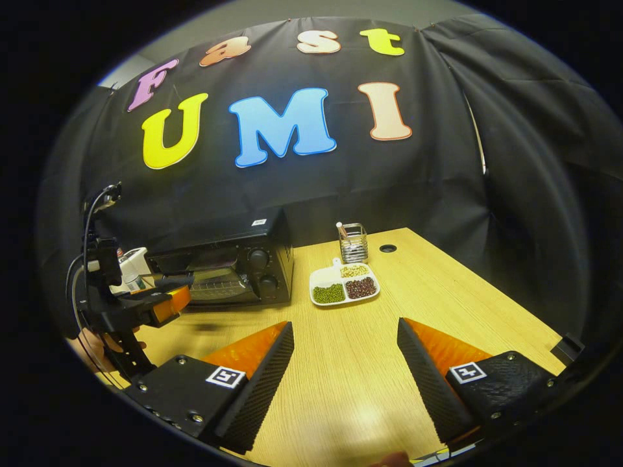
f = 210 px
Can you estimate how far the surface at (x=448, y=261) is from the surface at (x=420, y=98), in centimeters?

69.5 centimeters

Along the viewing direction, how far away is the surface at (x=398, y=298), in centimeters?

37.7 centimeters

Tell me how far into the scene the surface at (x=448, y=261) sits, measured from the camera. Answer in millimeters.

453 millimeters

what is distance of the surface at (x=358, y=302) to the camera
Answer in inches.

15.7 inches

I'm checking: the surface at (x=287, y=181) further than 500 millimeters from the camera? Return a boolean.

True

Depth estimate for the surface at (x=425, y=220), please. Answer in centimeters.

70.4 centimeters

